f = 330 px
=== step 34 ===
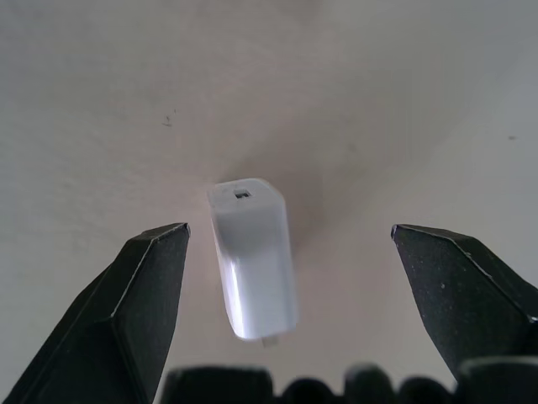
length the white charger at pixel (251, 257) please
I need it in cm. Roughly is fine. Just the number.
6
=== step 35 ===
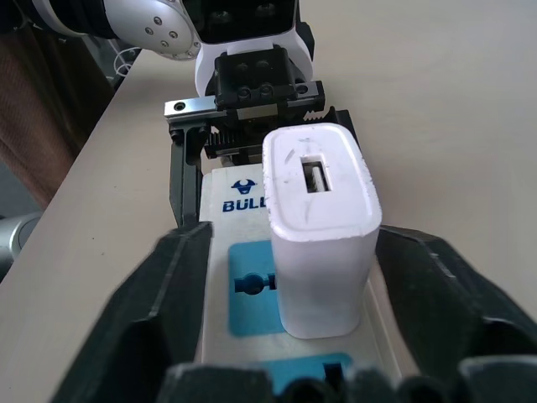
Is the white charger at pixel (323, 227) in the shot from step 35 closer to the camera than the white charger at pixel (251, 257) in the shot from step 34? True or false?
True.
